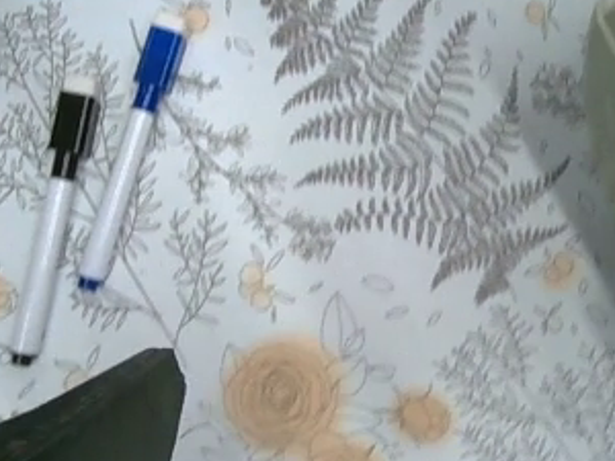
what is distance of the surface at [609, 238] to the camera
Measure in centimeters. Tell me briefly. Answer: Approximately 31.9 centimeters.
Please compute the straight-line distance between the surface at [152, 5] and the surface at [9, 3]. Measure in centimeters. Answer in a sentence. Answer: It's about 5.5 centimeters.
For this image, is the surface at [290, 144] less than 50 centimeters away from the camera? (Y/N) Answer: Y
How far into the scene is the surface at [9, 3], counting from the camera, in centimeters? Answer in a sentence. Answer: I'd say 33.5 centimeters.
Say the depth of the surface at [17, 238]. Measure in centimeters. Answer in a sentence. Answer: The camera is 32.3 centimeters from the surface at [17, 238].
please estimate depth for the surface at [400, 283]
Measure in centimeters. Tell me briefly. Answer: 31.8 centimeters.
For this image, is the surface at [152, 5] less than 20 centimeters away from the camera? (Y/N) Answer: N
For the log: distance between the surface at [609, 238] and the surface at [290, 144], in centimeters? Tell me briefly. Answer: Best guess: 13.6 centimeters.
